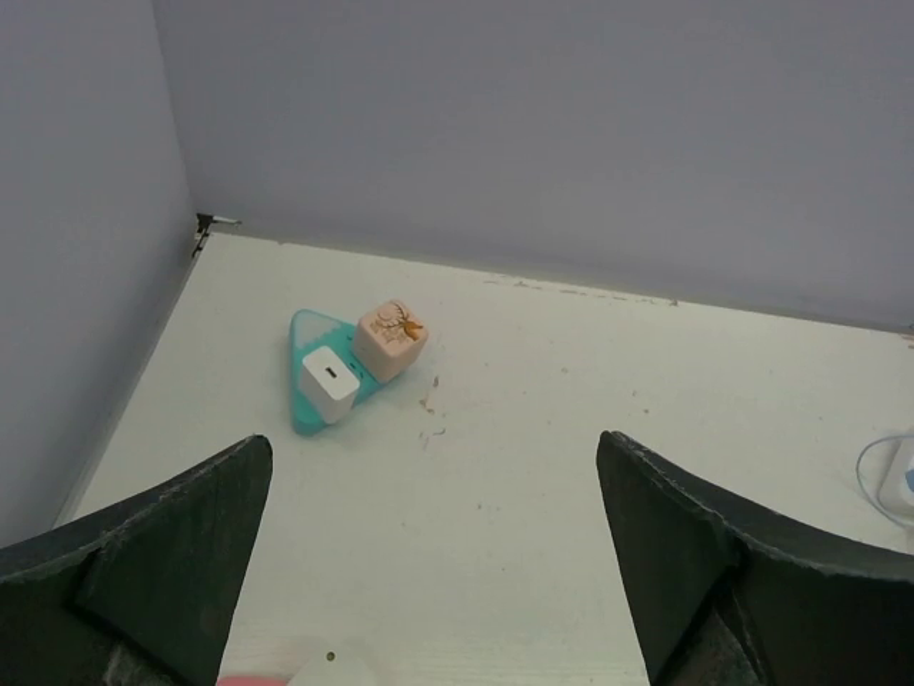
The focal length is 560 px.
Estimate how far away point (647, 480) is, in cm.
10.9
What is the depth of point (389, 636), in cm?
45.9
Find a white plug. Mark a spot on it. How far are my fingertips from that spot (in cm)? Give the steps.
Where the fingertips would meet: pixel (435, 439), depth: about 14.8 cm
White plug: pixel (329, 385), depth: about 50.4 cm
Ahead = object depth - fingertip depth = 50.4 - 14.8 = 35.6 cm
Right of the fingertips: about -11.6 cm
Down from the fingertips: about 0.9 cm
Straight-line distance = sqrt(ahead^2 + right^2 + down^2) = sqrt(35.6^2 + (-11.6)^2 + 0.9^2) = 37.5 cm
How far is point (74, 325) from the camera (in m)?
0.507
